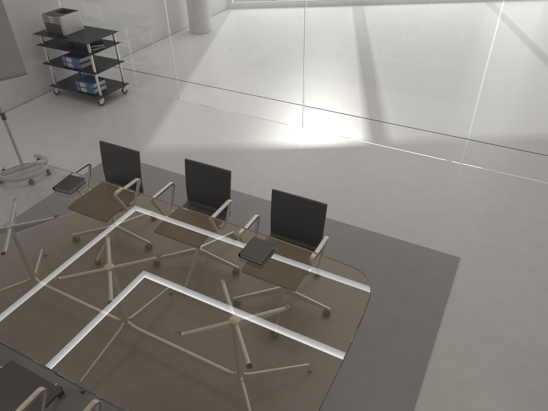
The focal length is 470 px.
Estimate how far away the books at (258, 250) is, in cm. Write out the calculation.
Opposite edges: (267, 241), (249, 264)
Physical size ≈ 18.1 cm
Size in the image = √((267 - 249)² + (264 - 241)²) = 29 px
Depth = focal length × physical size / size in the image = 470 × 18.1 / 29 = 293.3 cm
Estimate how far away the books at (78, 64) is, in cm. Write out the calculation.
Opposite edges: (64, 65), (91, 64)
Physical size ≈ 36.7 cm
Size in the image = √((91 - 64)² + (65 - 64)²) = 27 px
Depth = focal length × physical size / size in the image = 470 × 36.7 / 27 = 638.9 cm
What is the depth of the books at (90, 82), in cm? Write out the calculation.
Opposite edges: (77, 79), (105, 84)
Physical size ≈ 39.5 cm
Size in the image = √((105 - 77)² + (84 - 79)²) = 28 px
Depth = focal length × physical size / size in the image = 470 × 39.5 / 28 = 663.0 cm
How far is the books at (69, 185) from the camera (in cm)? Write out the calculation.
Opposite edges: (53, 188), (86, 181)
Physical size ≈ 25.6 cm
Size in the image = √((86 - 53)² + (188 - 181)²) = 34 px
Depth = focal length × physical size / size in the image = 470 × 25.6 / 34 = 353.9 cm
